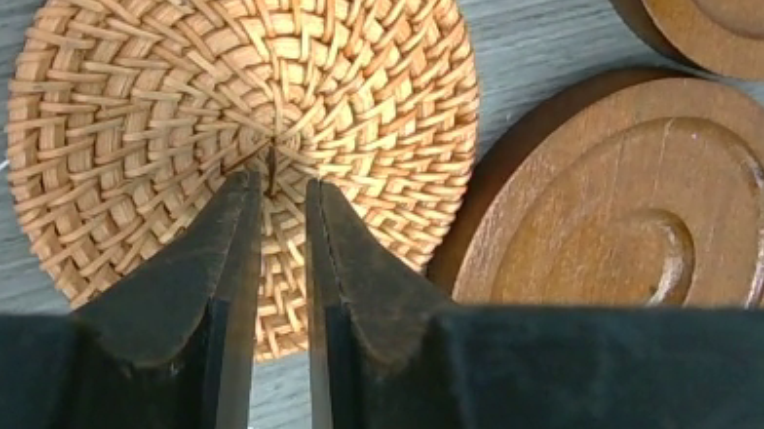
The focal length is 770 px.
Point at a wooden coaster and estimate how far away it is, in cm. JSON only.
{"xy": [646, 190], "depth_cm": 18.4}
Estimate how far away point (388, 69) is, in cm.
15.4
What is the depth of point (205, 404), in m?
0.070
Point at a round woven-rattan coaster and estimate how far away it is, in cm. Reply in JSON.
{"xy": [273, 28], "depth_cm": 14.3}
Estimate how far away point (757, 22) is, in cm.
18.0
